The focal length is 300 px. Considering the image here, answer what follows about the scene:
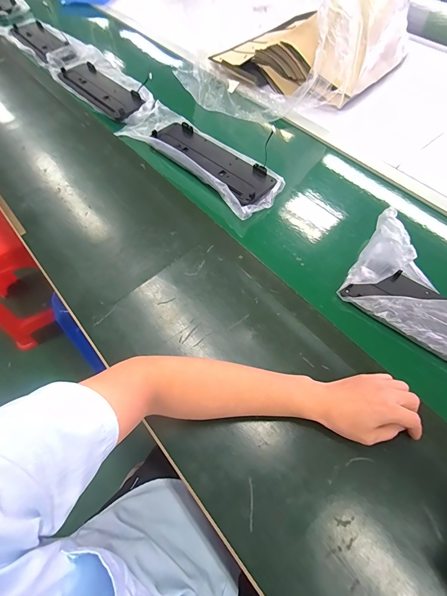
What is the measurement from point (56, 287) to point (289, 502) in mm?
528

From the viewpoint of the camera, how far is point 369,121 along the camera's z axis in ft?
2.768

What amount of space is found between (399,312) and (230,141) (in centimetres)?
103.2

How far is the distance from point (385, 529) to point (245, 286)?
15.81 inches

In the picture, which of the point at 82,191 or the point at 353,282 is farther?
the point at 82,191

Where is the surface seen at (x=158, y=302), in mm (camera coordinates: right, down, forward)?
(-119, 8, 558)

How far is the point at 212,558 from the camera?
0.464 metres

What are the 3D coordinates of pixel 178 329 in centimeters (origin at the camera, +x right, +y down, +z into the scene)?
(-7.9, 5.5, 53.2)

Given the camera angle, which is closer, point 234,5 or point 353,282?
point 353,282

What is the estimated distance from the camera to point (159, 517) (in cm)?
48.1

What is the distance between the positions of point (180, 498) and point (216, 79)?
109.4cm

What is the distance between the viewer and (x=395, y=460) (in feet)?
1.398

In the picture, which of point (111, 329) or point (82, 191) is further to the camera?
point (82, 191)

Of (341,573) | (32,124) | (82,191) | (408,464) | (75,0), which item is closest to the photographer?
(341,573)

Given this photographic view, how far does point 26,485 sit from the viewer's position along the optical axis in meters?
0.232

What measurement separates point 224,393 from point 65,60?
3.810ft

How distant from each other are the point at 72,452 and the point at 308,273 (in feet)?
1.582

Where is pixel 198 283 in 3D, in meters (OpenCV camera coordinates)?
(-0.047, -0.027, 0.577)

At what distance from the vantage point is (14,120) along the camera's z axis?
0.860 m

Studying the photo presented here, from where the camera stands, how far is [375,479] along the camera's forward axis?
415mm

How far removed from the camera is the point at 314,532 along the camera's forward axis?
387 millimetres

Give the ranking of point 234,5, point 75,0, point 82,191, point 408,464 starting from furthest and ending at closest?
point 75,0, point 234,5, point 82,191, point 408,464

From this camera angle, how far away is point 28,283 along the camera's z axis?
1406 mm
